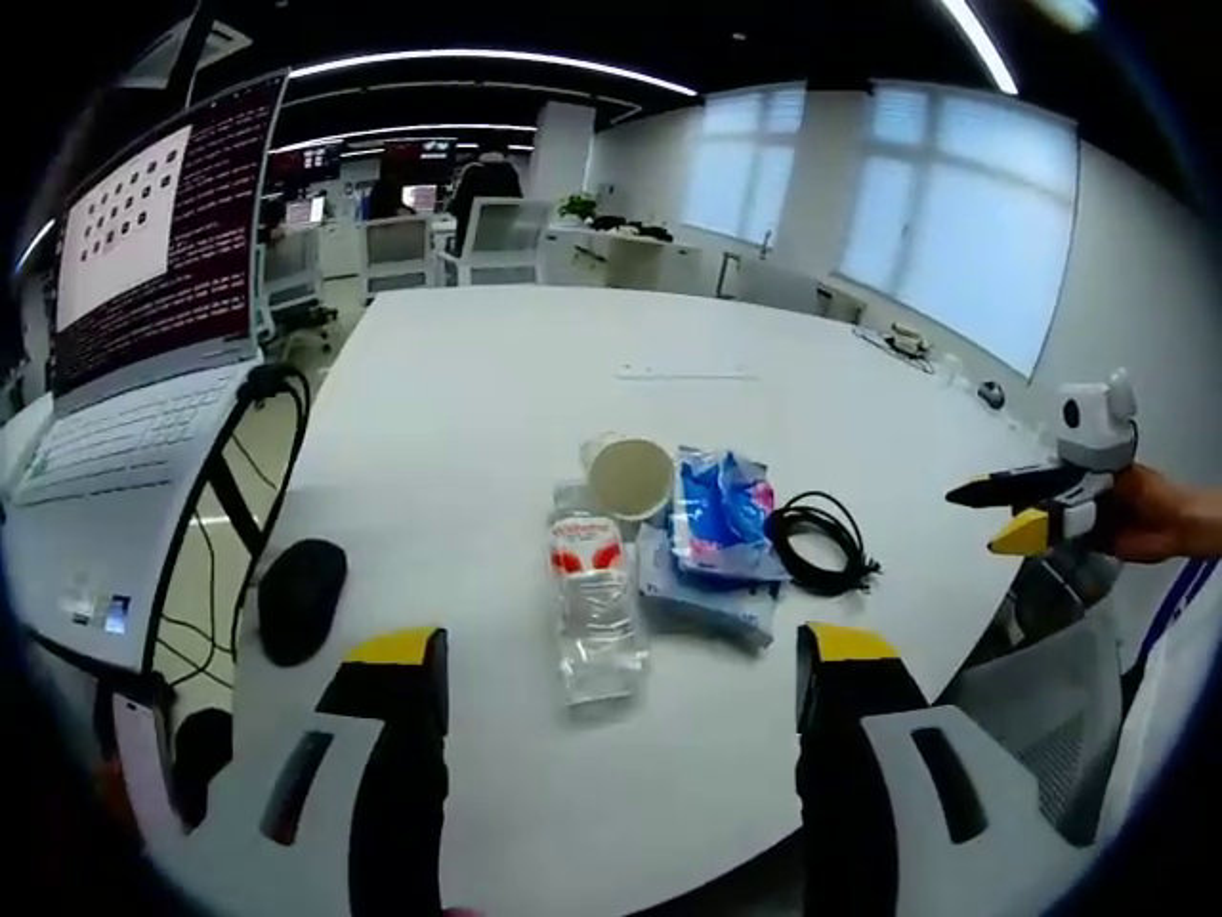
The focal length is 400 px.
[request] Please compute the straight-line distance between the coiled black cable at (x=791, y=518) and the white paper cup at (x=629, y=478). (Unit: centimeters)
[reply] 17.5 cm.
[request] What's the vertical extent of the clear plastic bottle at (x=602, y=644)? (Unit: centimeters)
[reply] 5.7 cm.
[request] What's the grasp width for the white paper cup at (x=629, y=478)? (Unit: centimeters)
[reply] 7.1 cm.
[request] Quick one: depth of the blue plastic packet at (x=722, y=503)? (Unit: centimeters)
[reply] 33.8 cm.
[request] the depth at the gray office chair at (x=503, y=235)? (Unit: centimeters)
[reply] 177.9 cm.
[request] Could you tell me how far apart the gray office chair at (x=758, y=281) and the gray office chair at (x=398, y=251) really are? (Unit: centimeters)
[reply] 199.4 cm.
